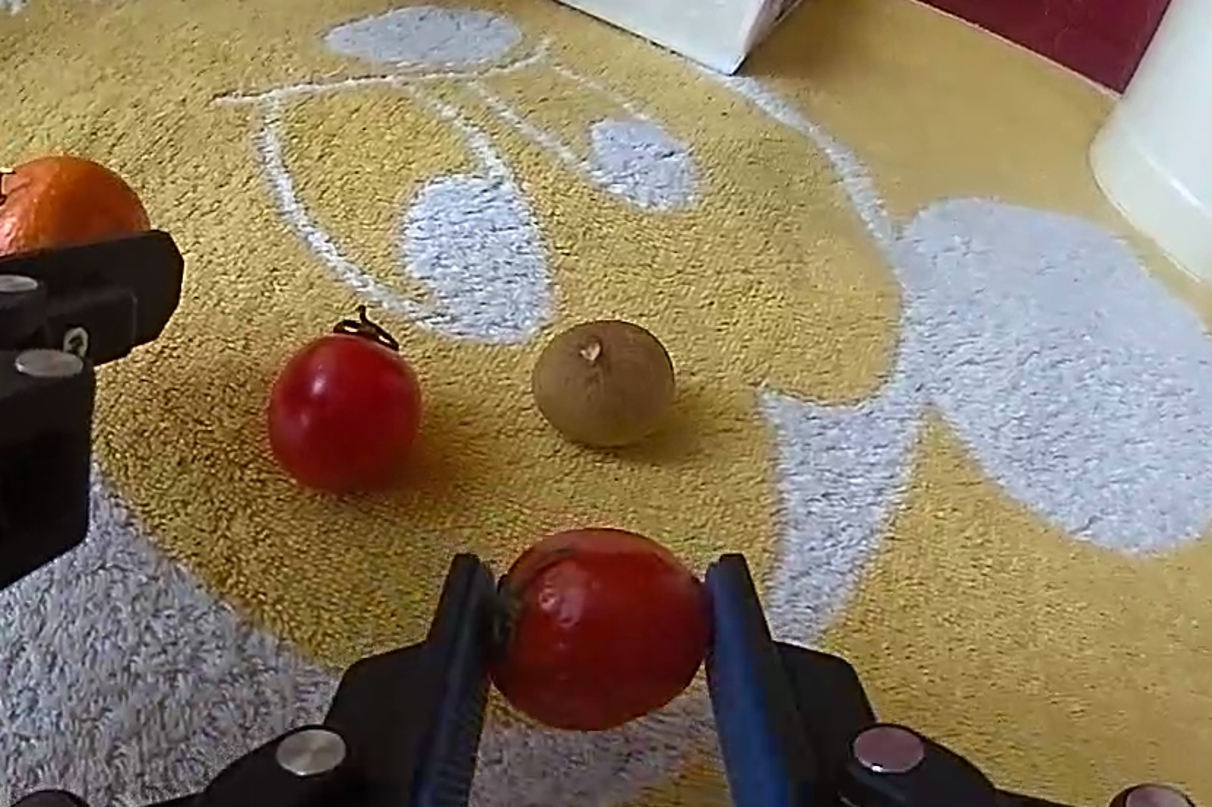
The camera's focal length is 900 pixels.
Input: Before I do anything, I need to know how wide the brown longan at (606, 385) is. Answer in cm. Reply in plain English.
Output: A grasp on the brown longan at (606, 385) requires a jaw opening of about 2.9 centimeters.
Input: From the camera's point of view, which is nearer: the small red tomato at (603, 626) or the brown longan at (606, 385)? Reply in plain English.
Output: Of the small red tomato at (603, 626) and the brown longan at (606, 385), the one in front from the camera's view is the small red tomato.
